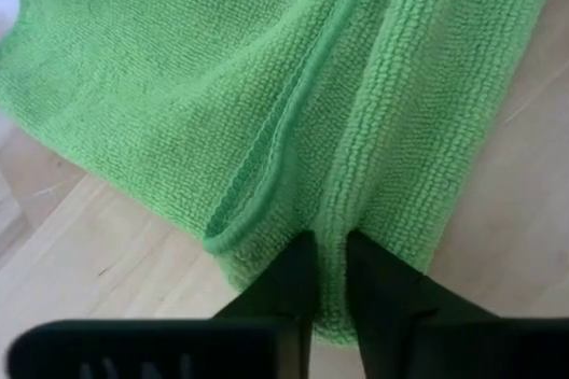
For the TCP to aim directly at the green towel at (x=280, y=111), the required in-plane correction is 1.4 cm left and 4.0 cm up.
Along where the gripper points, the separation between its tips and the green towel is 1.9 cm.
